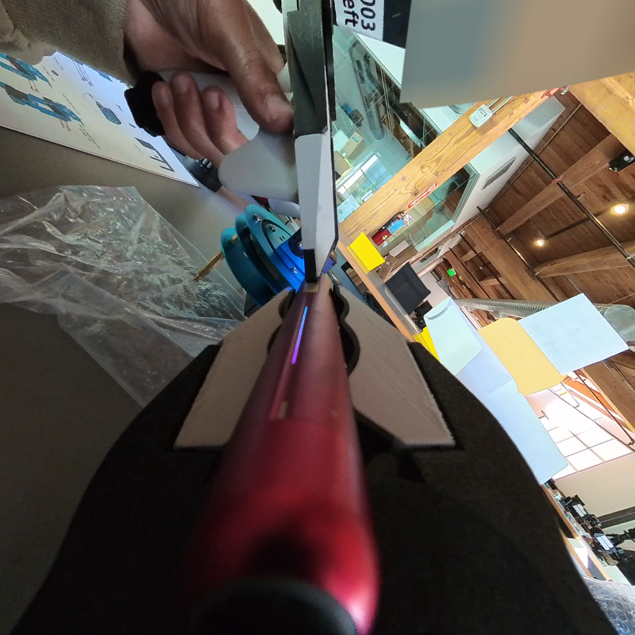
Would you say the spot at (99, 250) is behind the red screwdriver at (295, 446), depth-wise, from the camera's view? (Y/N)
Y.
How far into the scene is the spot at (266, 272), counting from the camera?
About 18.4 cm.
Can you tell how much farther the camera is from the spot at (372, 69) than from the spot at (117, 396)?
About 398.9 cm.
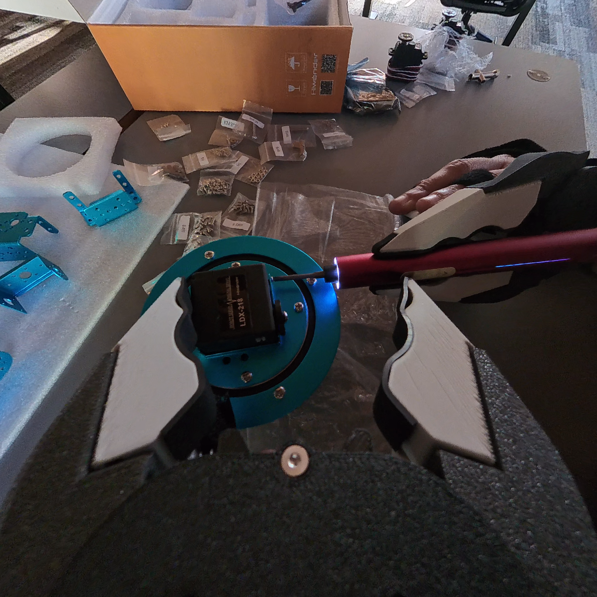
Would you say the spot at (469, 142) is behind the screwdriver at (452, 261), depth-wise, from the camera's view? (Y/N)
Y.
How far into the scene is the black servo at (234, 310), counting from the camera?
About 13.0 cm.
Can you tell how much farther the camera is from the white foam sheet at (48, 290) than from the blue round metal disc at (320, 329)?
About 8.1 cm.
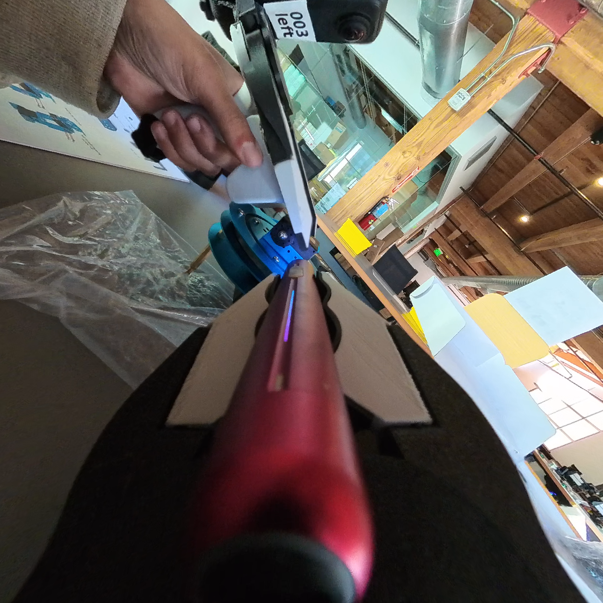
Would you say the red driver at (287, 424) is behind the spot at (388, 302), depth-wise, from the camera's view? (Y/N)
N.
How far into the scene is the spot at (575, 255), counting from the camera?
About 478.8 cm.
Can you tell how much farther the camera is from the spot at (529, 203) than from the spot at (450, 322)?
About 430.9 cm.
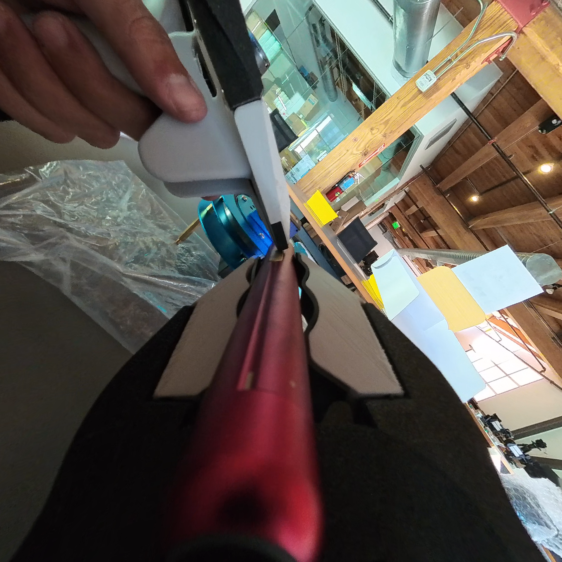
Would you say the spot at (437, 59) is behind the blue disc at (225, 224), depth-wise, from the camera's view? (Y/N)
Y.
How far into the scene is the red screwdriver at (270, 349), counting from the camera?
About 6.0 cm.
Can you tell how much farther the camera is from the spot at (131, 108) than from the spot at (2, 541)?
About 3.9 cm.
